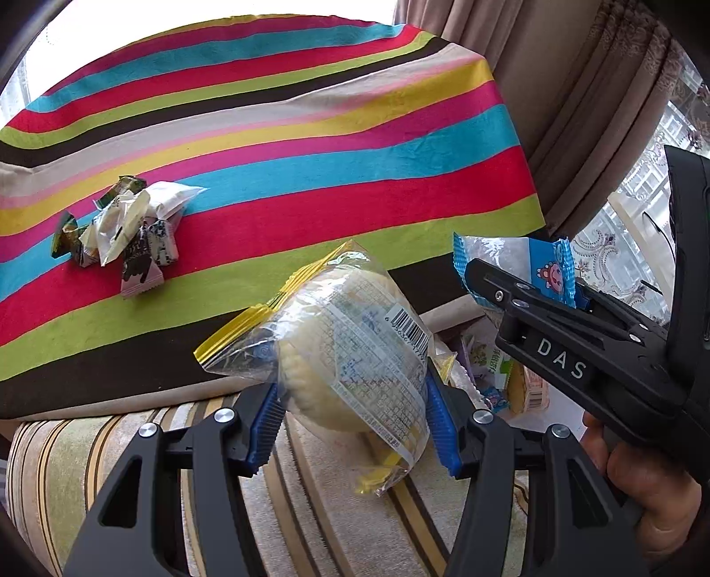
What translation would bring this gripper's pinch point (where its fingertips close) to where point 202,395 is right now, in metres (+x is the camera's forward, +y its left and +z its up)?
(0.020, 0.101, -0.031)

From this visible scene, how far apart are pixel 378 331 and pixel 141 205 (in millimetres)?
192

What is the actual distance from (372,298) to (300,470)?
0.087 metres

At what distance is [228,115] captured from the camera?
31.0cm

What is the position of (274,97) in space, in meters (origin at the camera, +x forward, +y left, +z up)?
(0.343, 0.133, 0.321)

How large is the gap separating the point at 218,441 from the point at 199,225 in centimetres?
20.9

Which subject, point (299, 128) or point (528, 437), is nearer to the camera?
point (528, 437)

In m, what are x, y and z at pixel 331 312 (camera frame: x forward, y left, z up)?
(0.097, 0.009, -0.006)

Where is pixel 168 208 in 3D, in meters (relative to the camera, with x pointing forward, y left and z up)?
(0.174, 0.151, 0.070)

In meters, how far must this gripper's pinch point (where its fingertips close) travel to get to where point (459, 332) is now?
0.143

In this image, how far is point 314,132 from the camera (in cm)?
31.5

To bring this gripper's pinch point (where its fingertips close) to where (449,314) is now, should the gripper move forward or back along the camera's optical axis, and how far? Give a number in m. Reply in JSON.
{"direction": "forward", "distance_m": 0.086}

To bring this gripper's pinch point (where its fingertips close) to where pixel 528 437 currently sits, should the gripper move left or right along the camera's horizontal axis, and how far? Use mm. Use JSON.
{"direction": "right", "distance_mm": 56}

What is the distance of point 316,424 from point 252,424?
0.026 meters

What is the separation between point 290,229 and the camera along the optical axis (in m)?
0.227

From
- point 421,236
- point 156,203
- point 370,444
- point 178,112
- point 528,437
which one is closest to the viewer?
point 528,437

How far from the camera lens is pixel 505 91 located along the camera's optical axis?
1.457ft

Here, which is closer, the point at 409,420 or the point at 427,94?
the point at 409,420

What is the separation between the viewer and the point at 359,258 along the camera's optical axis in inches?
4.93

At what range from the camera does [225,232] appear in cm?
21.3

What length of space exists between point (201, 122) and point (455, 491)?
19.07 inches

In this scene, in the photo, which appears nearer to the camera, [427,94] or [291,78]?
[427,94]

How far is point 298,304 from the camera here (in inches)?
3.87

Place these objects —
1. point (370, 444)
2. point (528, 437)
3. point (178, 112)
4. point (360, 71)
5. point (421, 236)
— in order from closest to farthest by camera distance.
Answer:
point (528, 437), point (370, 444), point (421, 236), point (178, 112), point (360, 71)

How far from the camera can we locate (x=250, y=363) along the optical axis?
92mm

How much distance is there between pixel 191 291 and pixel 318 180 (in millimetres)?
167

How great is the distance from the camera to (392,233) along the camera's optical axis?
0.807 ft
